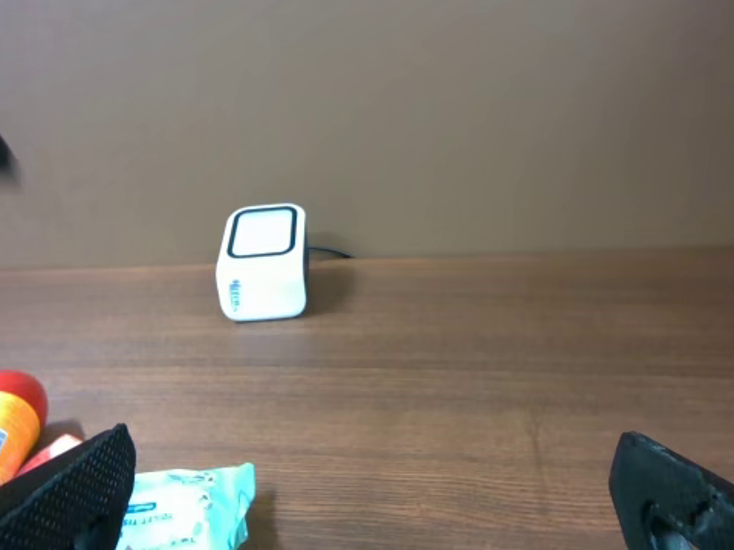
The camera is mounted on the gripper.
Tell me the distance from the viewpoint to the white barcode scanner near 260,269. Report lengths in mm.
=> 500 mm
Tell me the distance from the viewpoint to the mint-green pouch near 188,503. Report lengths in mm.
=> 274 mm
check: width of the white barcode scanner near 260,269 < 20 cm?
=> yep
